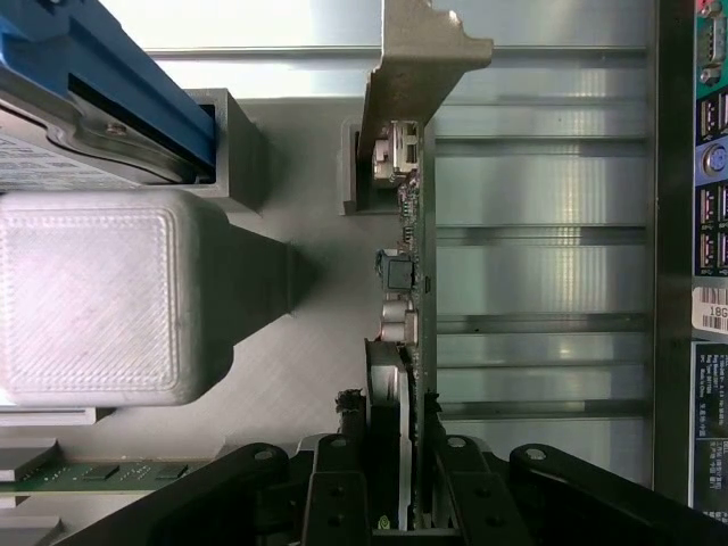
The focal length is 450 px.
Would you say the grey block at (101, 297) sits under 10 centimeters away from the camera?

Yes.

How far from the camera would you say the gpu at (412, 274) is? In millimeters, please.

138 millimeters.

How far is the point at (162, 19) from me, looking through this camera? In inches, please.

7.8 inches.

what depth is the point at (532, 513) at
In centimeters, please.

9.5 centimeters.

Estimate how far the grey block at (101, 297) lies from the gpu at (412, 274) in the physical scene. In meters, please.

0.095 meters.

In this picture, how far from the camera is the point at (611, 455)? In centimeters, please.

20.3 centimeters.

